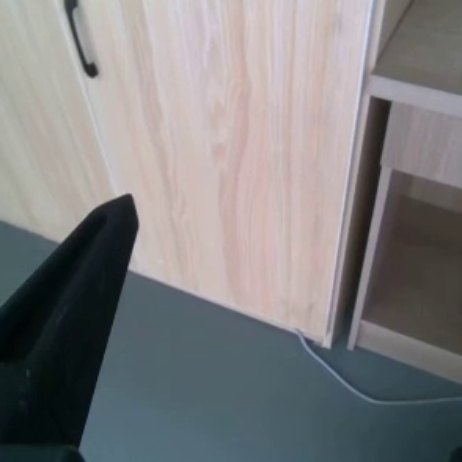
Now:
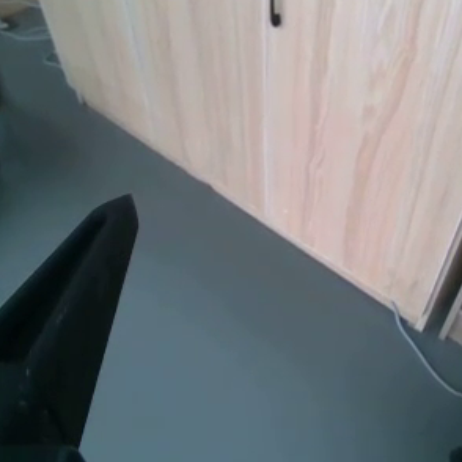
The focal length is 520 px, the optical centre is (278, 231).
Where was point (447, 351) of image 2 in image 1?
[358, 361]
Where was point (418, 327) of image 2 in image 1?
[326, 345]
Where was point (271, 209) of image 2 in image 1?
[145, 261]
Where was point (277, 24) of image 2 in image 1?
[93, 74]
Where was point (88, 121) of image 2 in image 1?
out of view
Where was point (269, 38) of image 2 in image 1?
[89, 89]
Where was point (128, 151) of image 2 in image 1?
out of view
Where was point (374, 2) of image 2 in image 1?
[193, 38]
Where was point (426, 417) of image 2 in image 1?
[353, 436]
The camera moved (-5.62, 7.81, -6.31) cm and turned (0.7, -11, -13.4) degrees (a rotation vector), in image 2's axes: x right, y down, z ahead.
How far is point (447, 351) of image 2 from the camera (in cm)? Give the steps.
Match in image 1: (358, 361)
Lens distortion: small
Corrected for the turn = (358, 361) rotated by (-0.7, 11, 13.4) degrees = (429, 401)
Parallax in y = 401 - 351 = 50 px
Pixels from centre = 401 - 231 = 170 px
Depth = (focal length * move down - pixels from centre * move ahead) / parallax = (520 * 7.81 - 170 * (-6.31)) / 50 = (4061.2 - (-1072.7)) / 50 = 5133.9 / 50 = 102.7 cm
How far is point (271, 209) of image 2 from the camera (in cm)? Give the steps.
Match in image 1: (145, 261)
Lens distortion: small
Corrected for the turn = (145, 261) rotated by (-0.7, 11, 13.4) degrees = (243, 247)
Parallax in y = 247 - 209 = 38 px
Pixels from centre = 247 - 231 = 16 px
Depth = (focal length * move down - pixels from centre * move ahead) / parallax = (520 * 7.81 - 16 * (-6.31)) / 38 = (4061.2 - (-100.96)) / 38 = 4162.16 / 38 = 109.5 cm
